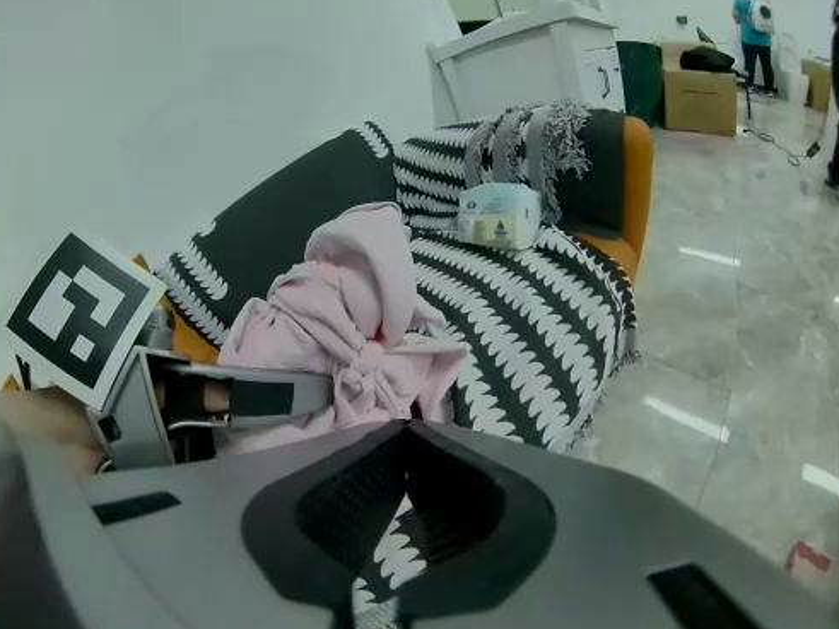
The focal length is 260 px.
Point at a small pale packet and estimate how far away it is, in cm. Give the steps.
Position in the image: (498, 217)
Opposite edges: (497, 249), (501, 182)
Size in pixels = √((501 - 497)² + (249 - 182)²) = 67 px
Physical size ≈ 10.4 cm
Depth = focal length · physical size / size in pixels = 260 · 10.4 / 67 = 40.4 cm
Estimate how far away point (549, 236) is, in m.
0.350
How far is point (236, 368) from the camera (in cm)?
11.7
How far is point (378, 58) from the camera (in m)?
0.584
